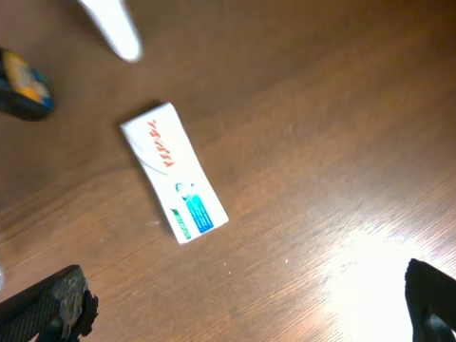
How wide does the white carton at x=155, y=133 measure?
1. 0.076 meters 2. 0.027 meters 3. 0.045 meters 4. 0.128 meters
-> 3. 0.045 meters
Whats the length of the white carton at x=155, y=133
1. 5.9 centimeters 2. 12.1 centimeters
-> 2. 12.1 centimeters
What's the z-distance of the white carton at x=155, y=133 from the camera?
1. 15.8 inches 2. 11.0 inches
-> 2. 11.0 inches
